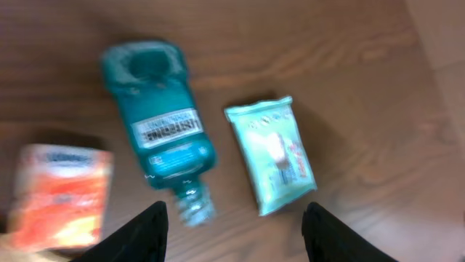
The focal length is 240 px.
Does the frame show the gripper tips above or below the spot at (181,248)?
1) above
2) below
1)

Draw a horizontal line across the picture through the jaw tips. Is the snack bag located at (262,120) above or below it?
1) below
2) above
2)

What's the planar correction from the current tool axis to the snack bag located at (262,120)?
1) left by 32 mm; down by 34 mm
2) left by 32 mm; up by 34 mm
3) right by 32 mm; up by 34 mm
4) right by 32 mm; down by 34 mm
4)

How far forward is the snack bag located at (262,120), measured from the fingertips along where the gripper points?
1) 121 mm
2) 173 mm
2)

